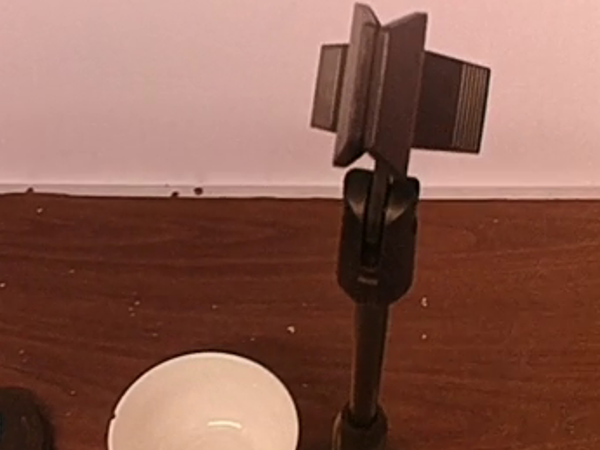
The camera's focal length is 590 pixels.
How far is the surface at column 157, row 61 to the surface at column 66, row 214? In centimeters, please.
Approximately 19.1 centimeters.
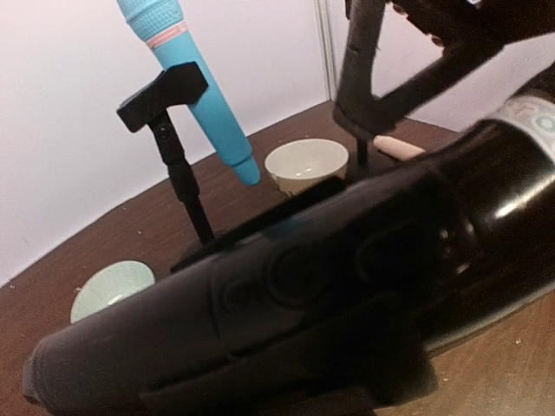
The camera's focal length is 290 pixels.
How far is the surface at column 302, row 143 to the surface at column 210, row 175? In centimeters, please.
Approximately 19.9 centimeters.
